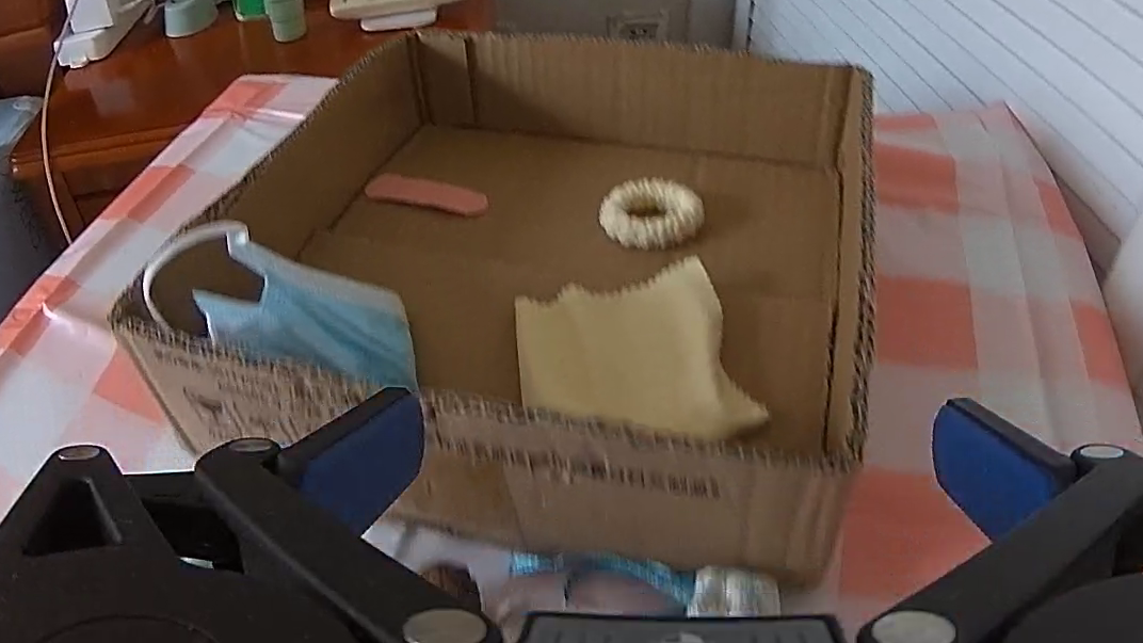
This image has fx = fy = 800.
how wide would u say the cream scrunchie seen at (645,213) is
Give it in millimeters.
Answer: That'd be about 47mm.
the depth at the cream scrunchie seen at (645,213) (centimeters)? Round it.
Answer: About 38cm from the camera.
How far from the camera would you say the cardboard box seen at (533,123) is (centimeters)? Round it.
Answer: About 44cm.
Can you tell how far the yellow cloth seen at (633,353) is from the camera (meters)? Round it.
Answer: Roughly 0.29m.
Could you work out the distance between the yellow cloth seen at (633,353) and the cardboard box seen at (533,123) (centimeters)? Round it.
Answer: Just about 19cm.
